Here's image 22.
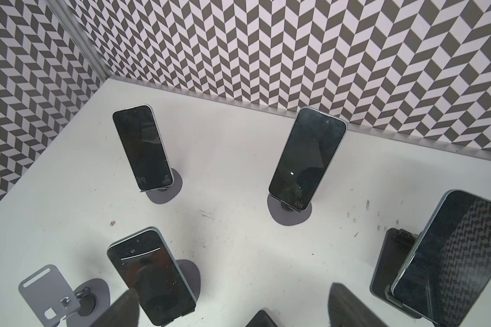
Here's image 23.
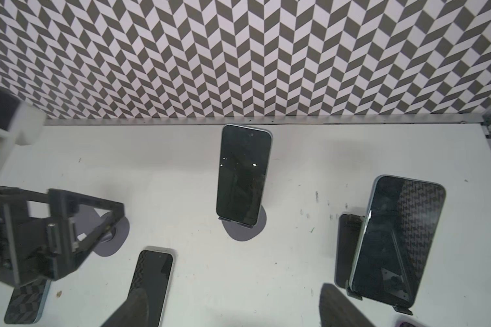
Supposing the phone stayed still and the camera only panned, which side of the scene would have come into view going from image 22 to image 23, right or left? Left.
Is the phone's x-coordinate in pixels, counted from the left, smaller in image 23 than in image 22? No.
